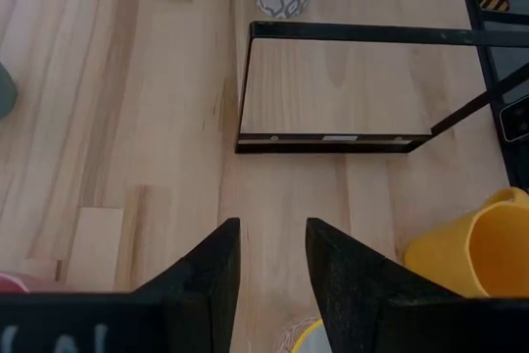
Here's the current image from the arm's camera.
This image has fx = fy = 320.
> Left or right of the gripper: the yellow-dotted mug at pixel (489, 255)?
Right, I think.
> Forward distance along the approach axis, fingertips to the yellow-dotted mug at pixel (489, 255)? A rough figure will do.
Approx. 15 cm.
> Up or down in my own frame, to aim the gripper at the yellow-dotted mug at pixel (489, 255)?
Move down.
